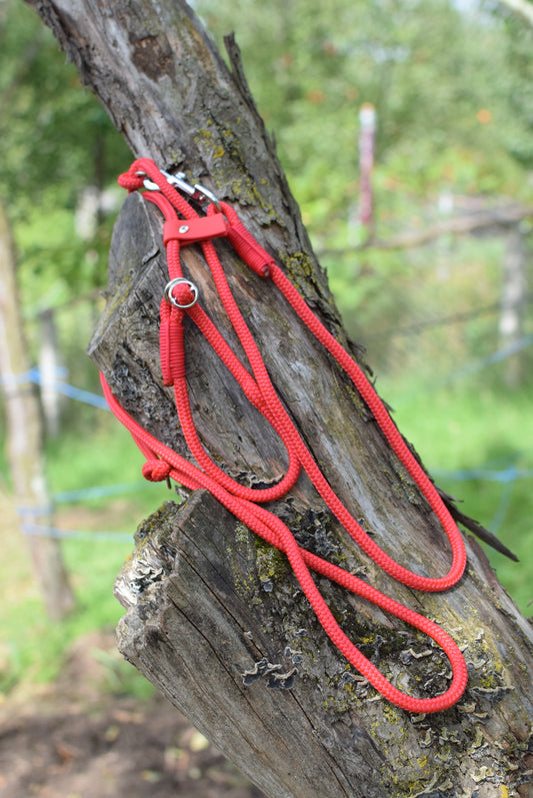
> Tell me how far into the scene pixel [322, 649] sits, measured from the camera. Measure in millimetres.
620
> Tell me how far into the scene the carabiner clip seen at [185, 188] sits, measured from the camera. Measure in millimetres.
699
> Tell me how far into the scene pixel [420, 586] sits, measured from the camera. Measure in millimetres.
650
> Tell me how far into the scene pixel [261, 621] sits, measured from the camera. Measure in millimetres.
616
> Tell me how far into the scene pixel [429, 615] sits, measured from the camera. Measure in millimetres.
648
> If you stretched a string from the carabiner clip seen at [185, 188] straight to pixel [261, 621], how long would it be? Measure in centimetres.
34.6
